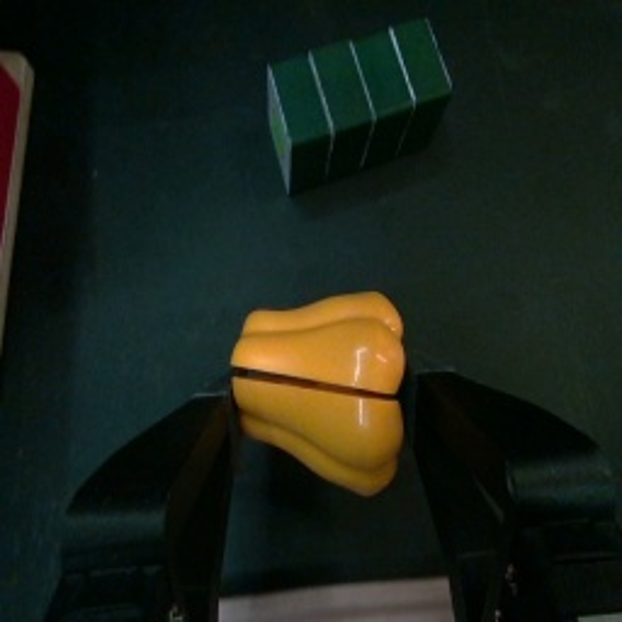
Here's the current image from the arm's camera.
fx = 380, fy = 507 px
Q1. Next, the distance between pixel [581, 511] and pixel [103, 518]. I need it in millimeters. No need to be exact.
A1. 90

Q2. Calculate the distance from pixel [594, 472] to pixel [538, 501]. I need it in millimeters. No need to be exact.
A2. 12

Q3. Estimate the distance between the camera and pixel [538, 501]. I need it in millimeters. No need to be exact.
A3. 72

